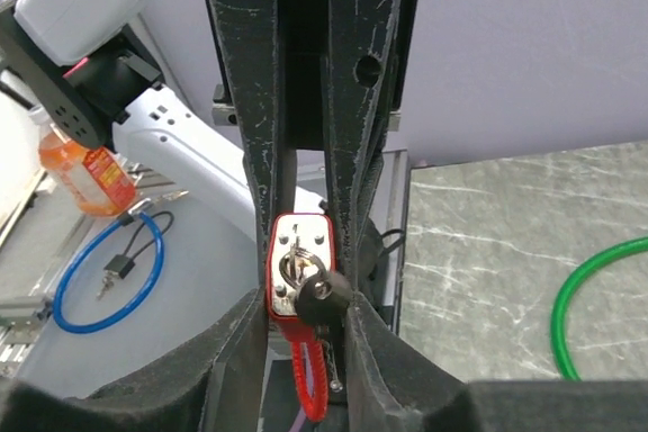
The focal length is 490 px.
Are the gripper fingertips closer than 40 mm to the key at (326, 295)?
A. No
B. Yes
B.
